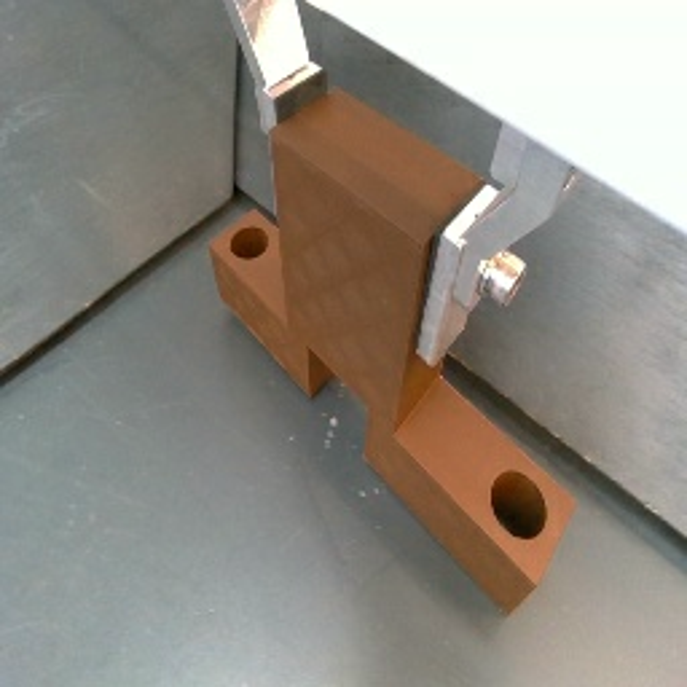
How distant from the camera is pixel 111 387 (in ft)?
0.702

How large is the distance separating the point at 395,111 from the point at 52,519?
0.735 ft

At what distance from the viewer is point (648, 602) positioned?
0.159 m

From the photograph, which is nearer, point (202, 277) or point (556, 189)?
point (556, 189)

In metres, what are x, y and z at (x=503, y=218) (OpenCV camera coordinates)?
(0.041, -0.023, 0.102)

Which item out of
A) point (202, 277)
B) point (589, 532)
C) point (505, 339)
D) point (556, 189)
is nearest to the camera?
point (556, 189)

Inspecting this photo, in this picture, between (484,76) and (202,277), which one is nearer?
(484,76)

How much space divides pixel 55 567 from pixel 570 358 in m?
0.227

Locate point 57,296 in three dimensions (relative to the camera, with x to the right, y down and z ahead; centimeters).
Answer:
(-15.0, -2.0, 22.5)

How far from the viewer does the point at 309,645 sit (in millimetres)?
154

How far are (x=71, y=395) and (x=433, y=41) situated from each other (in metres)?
0.212

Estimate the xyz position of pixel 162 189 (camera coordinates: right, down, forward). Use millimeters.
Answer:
(-106, -73, 257)

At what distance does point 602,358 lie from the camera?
0.583 feet

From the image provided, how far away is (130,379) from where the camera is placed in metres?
0.216

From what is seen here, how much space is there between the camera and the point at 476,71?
74 millimetres

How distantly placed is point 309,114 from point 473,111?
103 millimetres

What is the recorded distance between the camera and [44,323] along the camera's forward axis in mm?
222

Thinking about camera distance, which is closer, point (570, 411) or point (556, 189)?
point (556, 189)

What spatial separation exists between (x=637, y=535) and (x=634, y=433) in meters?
0.032

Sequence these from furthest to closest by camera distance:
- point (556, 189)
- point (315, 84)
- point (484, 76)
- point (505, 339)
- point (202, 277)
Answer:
1. point (202, 277)
2. point (505, 339)
3. point (315, 84)
4. point (556, 189)
5. point (484, 76)

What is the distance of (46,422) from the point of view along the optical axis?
0.204 meters

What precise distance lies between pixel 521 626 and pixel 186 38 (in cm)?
30.2

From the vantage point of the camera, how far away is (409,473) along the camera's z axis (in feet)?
0.567
